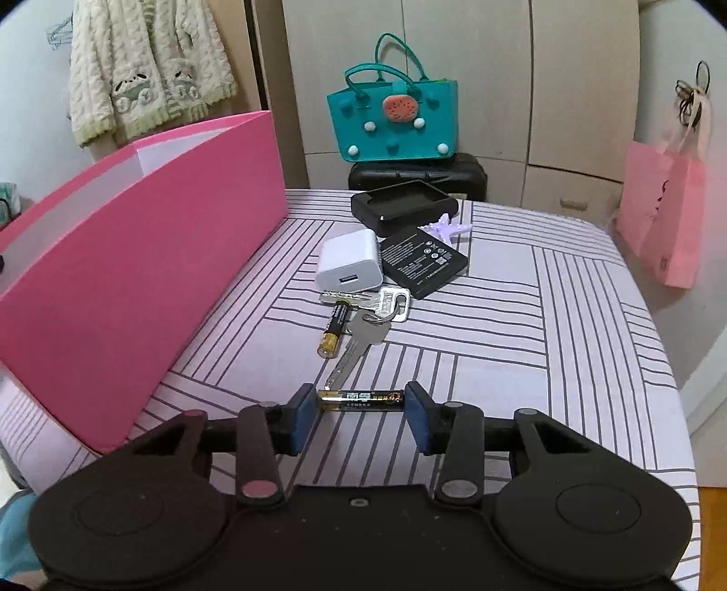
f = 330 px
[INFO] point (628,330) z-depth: 0.19 m
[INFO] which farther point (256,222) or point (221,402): point (256,222)
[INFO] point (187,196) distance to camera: 0.19 m
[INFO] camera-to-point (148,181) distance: 0.15 m
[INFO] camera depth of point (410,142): 0.76 m
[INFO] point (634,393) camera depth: 0.15 m
